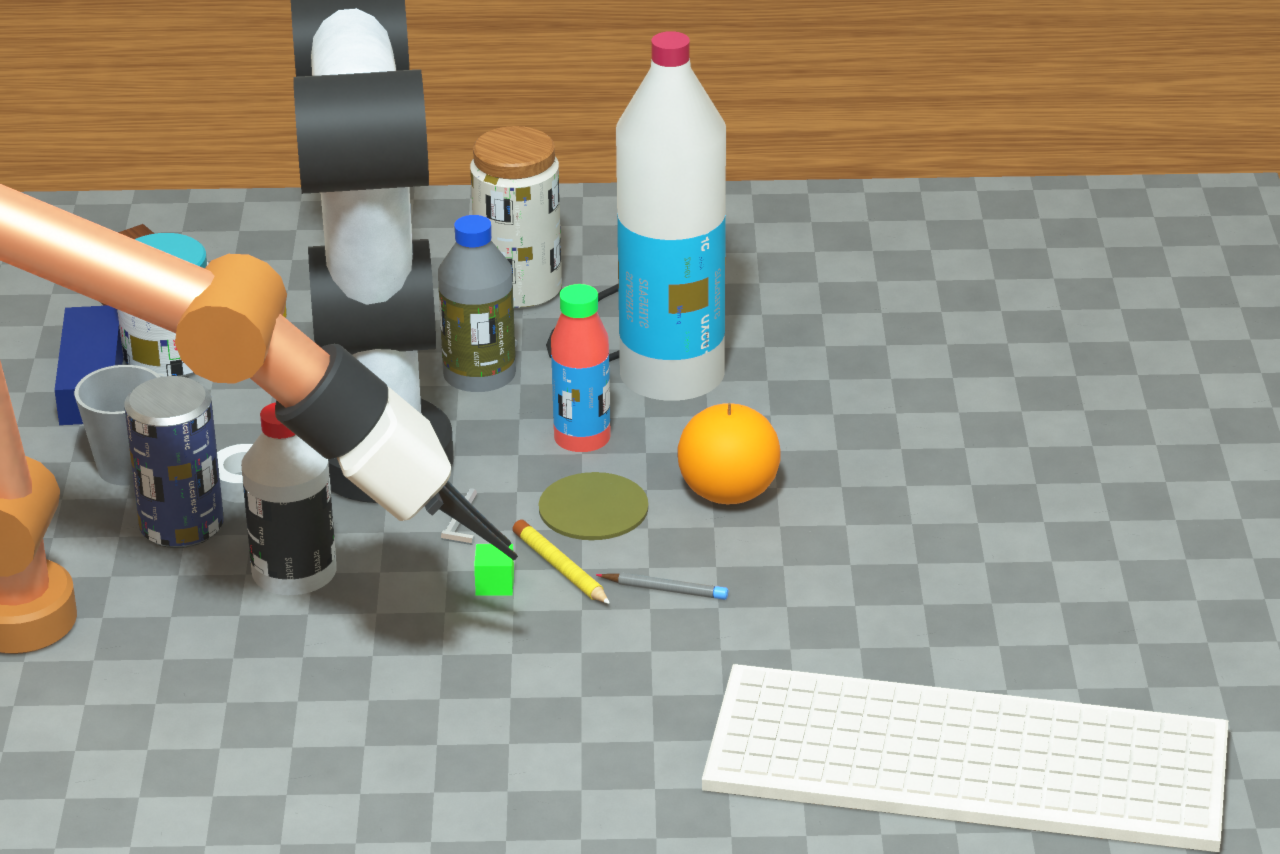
As the crow flies, the bottle @ column 671, row 230 to the point at column 977, row 688 is 0.47 m.
The range from the camera to the coaster @ column 593, row 506 is 2.50 m.
Measured point to point, the coaster @ column 593, row 506 and the point at column 648, row 585 are 0.11 m apart.
Measured from the camera, the bottle @ column 671, row 230 is 2.54 m away.
Along the camera's viewing axis, the pen @ column 667, row 585 is 2.41 m out.
The distance from the camera to the point at column 782, row 534 is 2.47 m.
The estimated distance from the point at column 782, row 534 to the pen @ column 667, row 585 is 0.12 m.
